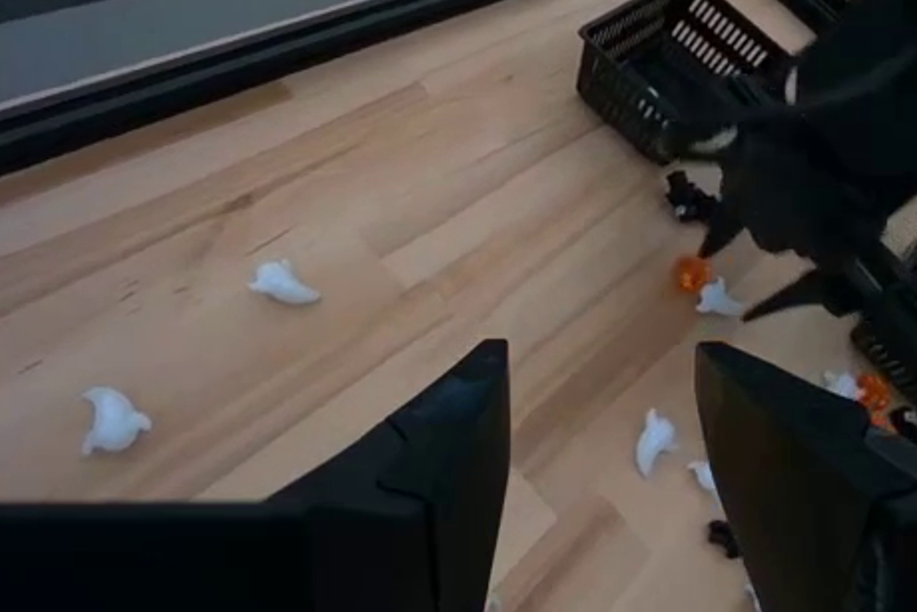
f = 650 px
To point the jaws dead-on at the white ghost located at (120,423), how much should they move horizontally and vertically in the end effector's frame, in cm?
19.0 centimetres to the left, 9.6 centimetres down

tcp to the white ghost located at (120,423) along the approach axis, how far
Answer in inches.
5.0 inches

